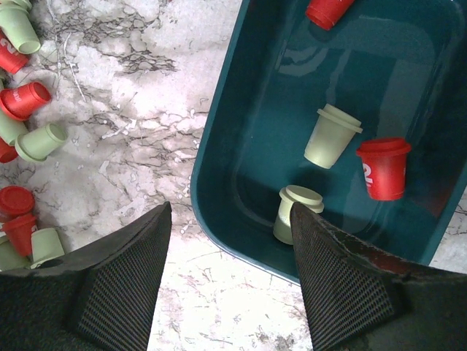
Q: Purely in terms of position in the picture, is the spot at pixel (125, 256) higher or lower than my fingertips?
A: Lower.
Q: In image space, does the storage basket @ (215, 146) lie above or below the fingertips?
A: Above.
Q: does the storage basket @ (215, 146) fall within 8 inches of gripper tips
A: Yes.
